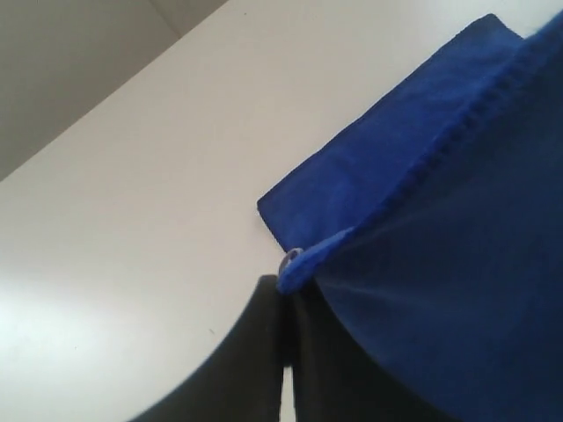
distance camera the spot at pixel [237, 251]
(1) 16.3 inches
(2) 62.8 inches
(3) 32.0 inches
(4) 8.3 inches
1
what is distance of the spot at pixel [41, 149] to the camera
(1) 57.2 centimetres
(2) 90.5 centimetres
1
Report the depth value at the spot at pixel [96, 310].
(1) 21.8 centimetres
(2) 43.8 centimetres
2
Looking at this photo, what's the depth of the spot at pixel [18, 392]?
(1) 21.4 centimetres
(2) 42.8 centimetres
2
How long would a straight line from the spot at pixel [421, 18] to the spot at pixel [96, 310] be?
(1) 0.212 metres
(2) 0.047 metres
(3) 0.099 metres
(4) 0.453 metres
4
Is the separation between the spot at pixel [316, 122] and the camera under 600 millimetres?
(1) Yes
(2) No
1
